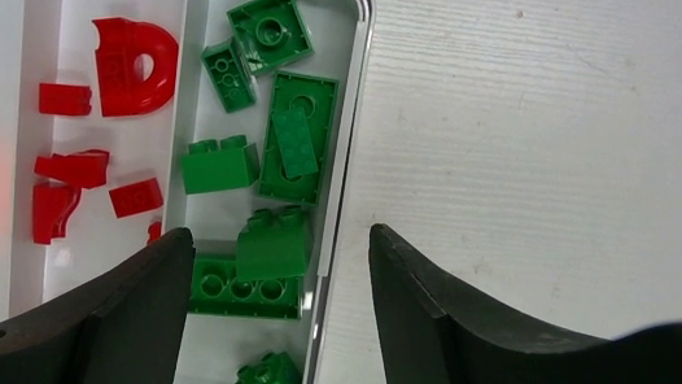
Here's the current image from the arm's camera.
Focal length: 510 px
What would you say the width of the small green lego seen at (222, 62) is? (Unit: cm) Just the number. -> 1.9
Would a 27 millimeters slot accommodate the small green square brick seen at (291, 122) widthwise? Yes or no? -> Yes.
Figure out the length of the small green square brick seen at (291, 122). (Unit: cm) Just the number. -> 3.1
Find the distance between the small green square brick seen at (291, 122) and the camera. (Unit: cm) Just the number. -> 24.3
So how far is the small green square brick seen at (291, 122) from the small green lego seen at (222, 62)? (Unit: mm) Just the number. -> 47
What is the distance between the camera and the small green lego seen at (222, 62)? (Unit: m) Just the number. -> 0.253
